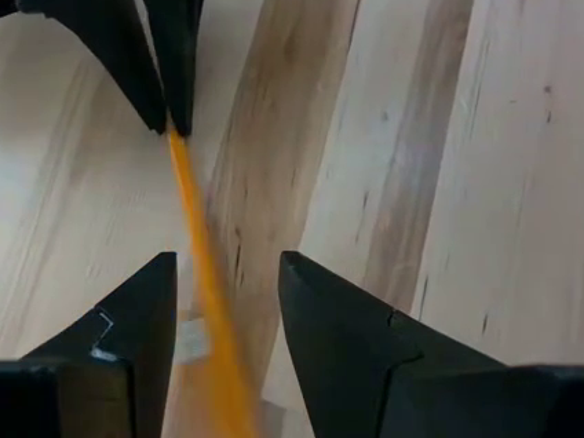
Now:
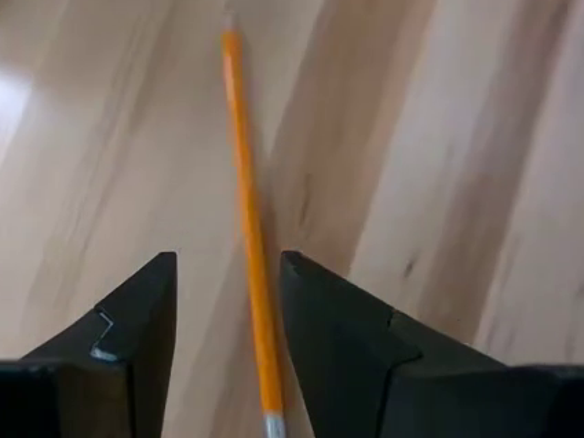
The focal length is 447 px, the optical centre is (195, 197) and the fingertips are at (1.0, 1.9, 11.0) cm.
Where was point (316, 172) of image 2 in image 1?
[243, 226]
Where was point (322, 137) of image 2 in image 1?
[253, 184]
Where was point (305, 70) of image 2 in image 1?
[235, 120]
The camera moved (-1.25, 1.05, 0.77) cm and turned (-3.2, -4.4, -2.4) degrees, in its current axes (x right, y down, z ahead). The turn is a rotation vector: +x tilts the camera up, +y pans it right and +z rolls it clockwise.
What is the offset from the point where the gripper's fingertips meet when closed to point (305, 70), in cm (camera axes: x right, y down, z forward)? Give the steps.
In image 1: (235, 120)
Lens distortion: small
Corrected for the turn = (235, 120) rotated by (3.2, 4.4, 2.4) degrees = (274, 96)
Disparity in x = 274 - 305 = -31 px
Pixels from centre = 274 - 195 = 79 px
Depth = (focal length * move right - pixels from centre * move ahead) / disparity = (447 * (-1.25) - 79 * 0.77) / (-31) = (-558.75 - 60.83) / (-31) = -619.58 / (-31) = 20.0 cm
Right of the camera = (x - centre x) * depth / focal length = (305 - 195) * 20.0 / 447 = 4.9 cm
Down from the camera = (y - centre y) * depth / focal length = (70 - 197) * 20.0 / 447 = -5.7 cm
Offset = (right, down, depth) - fingertips = (4.9, -5.7, 20.0) - (1.0, 1.9, 11.0) = (3.9, -7.6, 9.0) cm
Between the fingers? no
